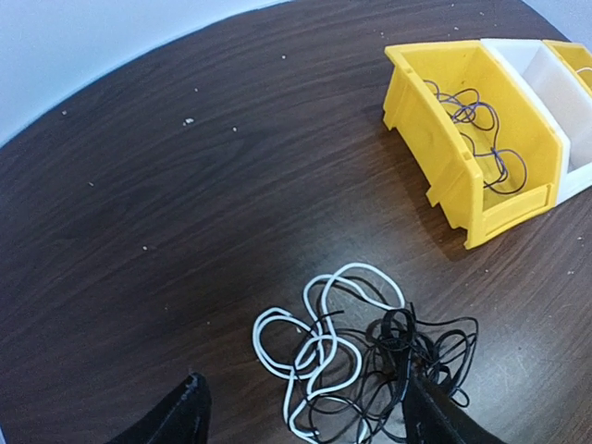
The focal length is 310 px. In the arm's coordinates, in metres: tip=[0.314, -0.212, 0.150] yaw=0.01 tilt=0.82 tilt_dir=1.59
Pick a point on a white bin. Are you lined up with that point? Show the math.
White bin: pixel (543, 78)
Where the gripper would land if lowered straight down: (309, 371)
Error right in the picture ~ 0.293 m
Error up in the picture ~ 0.296 m
Picture right, in the arm's axes = (cos(yaw), sin(yaw)) = (cos(0.01), sin(0.01)) = (1.000, 0.010)
Picture up, in the arm's axes = (-sin(yaw), cos(yaw)) = (-0.010, 1.000)
Move = error right * picture right + error up * picture up = 0.293 * (1.000, 0.010) + 0.296 * (-0.010, 1.000) = (0.290, 0.299) m
Target = tip + move = (0.314, -0.212) + (0.290, 0.299) = (0.604, 0.087) m
Length of the move = sqrt(0.290**2 + 0.299**2) = 0.417 m
Lined up (within 0.02 m)? 0.417 >= 0.02, so no
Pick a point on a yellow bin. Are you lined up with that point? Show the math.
Yellow bin: pixel (459, 65)
Where the gripper would land if lowered straight down: (309, 371)
Error right in the picture ~ 0.155 m
Error up in the picture ~ 0.270 m
Picture right, in the arm's axes = (cos(yaw), sin(yaw)) = (cos(0.01), sin(0.01)) = (1.000, 0.010)
Picture up, in the arm's axes = (-sin(yaw), cos(yaw)) = (-0.010, 1.000)
Move = error right * picture right + error up * picture up = 0.155 * (1.000, 0.010) + 0.270 * (-0.010, 1.000) = (0.152, 0.272) m
Target = tip + move = (0.314, -0.212) + (0.152, 0.272) = (0.466, 0.060) m
Length of the move = sqrt(0.152**2 + 0.272**2) = 0.312 m
Lined up (within 0.02 m)? 0.312 >= 0.02, so no
